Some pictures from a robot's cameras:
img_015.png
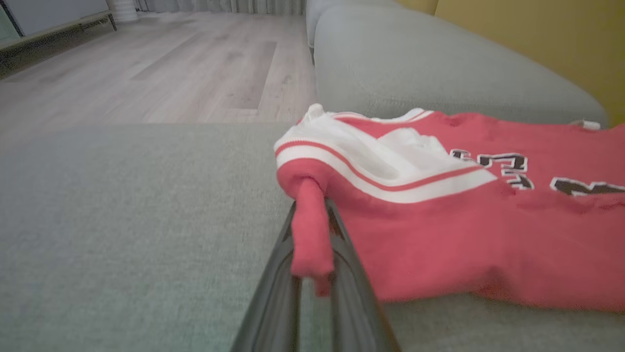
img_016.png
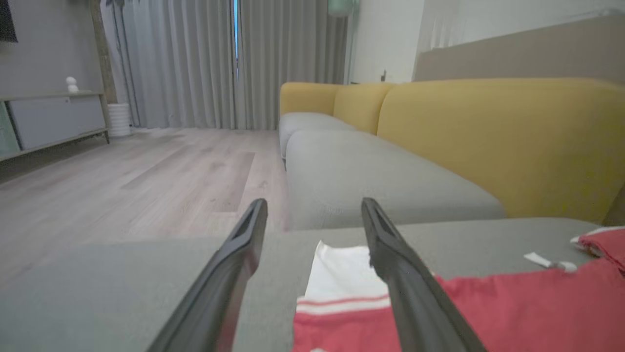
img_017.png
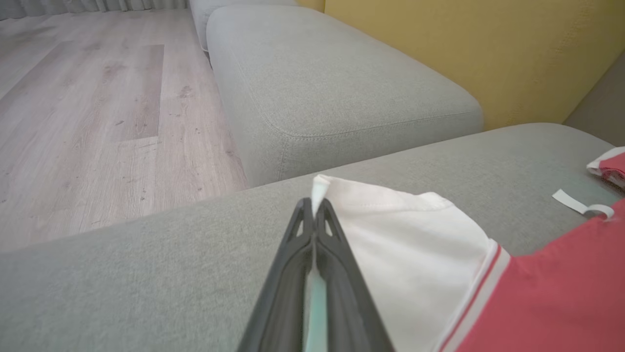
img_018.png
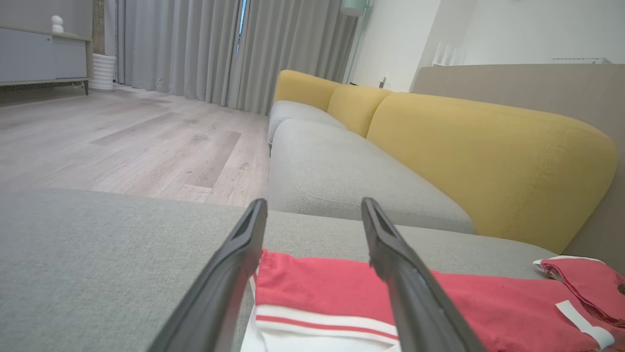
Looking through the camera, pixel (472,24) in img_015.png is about 92.4 cm away.
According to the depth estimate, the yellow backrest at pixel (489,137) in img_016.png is 76.1 cm from the camera.
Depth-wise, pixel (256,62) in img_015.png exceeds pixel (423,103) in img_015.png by 109.8 cm.
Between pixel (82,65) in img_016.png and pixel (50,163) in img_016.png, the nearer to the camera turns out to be pixel (50,163) in img_016.png.
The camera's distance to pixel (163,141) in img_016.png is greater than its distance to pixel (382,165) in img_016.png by 168.3 cm.
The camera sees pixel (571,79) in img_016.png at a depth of 59.5 cm.
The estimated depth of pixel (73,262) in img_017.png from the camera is 18.8 cm.
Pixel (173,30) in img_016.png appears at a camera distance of 291.0 cm.
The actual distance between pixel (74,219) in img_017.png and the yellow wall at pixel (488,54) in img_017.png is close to 116.2 cm.
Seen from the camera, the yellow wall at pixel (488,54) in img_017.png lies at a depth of 57.8 cm.
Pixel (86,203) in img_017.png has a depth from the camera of 66.0 cm.
